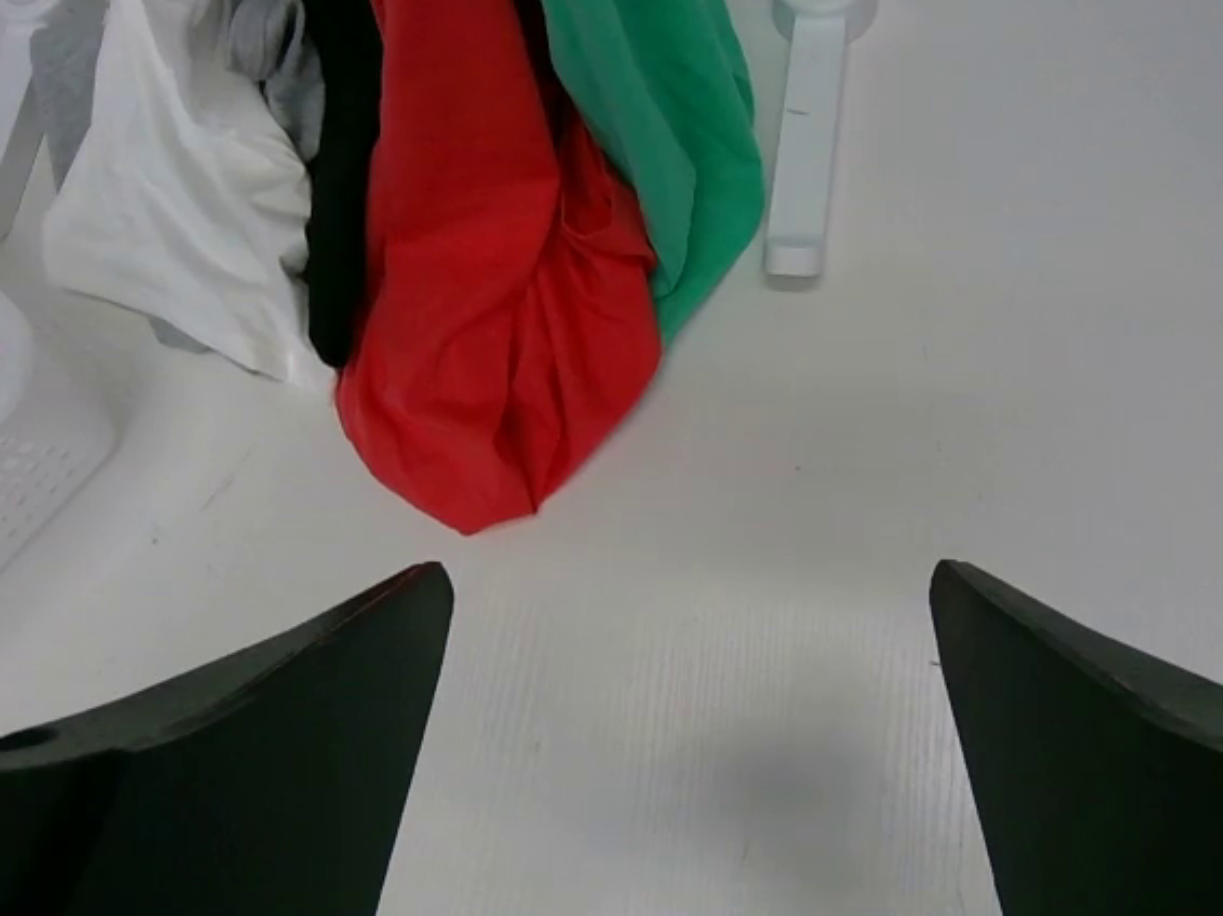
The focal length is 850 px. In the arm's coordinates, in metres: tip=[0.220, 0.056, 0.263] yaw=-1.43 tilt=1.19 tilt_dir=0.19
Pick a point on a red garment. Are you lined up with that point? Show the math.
Red garment: at (511, 346)
Spot straight below the gripper: (763, 685)
Gap right in the picture ≈ -0.119 m
Gap up in the picture ≈ 0.163 m
Picture right, in the arm's axes = (cos(yaw), sin(yaw)) = (cos(-1.43), sin(-1.43)) = (0.140, -0.990)
Picture up, in the arm's axes = (-sin(yaw), cos(yaw)) = (0.990, 0.140)
Move = gap right · picture right + gap up · picture up = -0.119 · (0.140, -0.990) + 0.163 · (0.990, 0.140) = (0.145, 0.141) m
New position = tip + move = (0.220, 0.056) + (0.145, 0.141) = (0.365, 0.197) m
Distance to move = √(0.145² + 0.141²) = 0.202 m
Lined up (within 0.02 m)? 0.202 ≥ 0.02, so no
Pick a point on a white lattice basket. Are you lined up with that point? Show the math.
White lattice basket: at (55, 430)
Spot straight below the gripper: (763, 685)
Gap right in the picture ≈ -0.351 m
Gap up in the picture ≈ 0.124 m
Picture right, in the arm's axes = (cos(yaw), sin(yaw)) = (cos(-1.43), sin(-1.43)) = (0.140, -0.990)
Picture up, in the arm's axes = (-sin(yaw), cos(yaw)) = (0.990, 0.140)
Move = gap right · picture right + gap up · picture up = -0.351 · (0.140, -0.990) + 0.124 · (0.990, 0.140) = (0.074, 0.365) m
New position = tip + move = (0.220, 0.056) + (0.074, 0.365) = (0.294, 0.421) m
Distance to move = √(0.074² + 0.365²) = 0.372 m
Lined up (within 0.02 m)? 0.372 ≥ 0.02, so no
